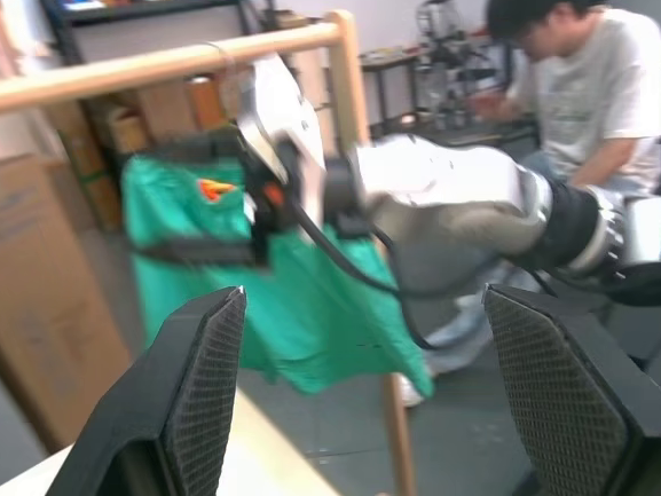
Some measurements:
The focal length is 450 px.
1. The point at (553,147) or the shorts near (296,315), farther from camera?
The point at (553,147)
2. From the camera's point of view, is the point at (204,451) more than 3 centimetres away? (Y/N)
Y
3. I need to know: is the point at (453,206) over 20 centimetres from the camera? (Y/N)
Y
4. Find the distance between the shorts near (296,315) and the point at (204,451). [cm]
Roughly 52.6 centimetres
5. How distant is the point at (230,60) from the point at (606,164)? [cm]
Roughly 89.2 centimetres
